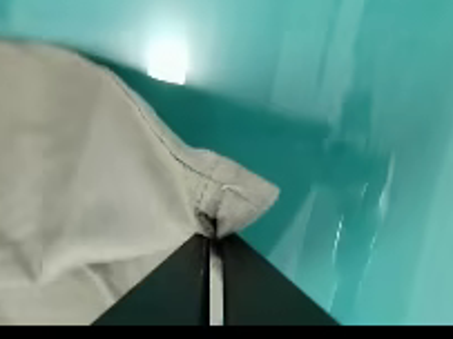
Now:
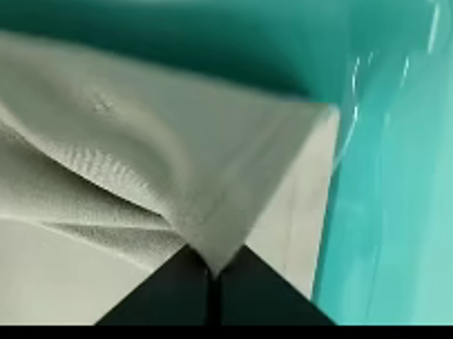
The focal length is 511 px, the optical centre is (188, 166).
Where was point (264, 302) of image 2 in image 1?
on the gripper
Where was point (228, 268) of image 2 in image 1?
on the gripper
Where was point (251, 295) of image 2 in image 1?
on the gripper
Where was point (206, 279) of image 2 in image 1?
on the gripper
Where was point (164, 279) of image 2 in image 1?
on the gripper
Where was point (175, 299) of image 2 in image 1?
on the gripper
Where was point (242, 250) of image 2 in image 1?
on the gripper
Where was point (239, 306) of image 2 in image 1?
on the gripper
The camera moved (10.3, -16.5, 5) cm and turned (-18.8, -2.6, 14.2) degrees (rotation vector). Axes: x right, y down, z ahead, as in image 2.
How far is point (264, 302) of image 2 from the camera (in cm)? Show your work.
Same point in image 1: it moves with the camera, so can't triangulate
Depth by eye ≈ 11.5 cm
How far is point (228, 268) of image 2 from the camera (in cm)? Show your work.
Same point in image 1: it moves with the camera, so can't triangulate
Depth by eye ≈ 13.8 cm
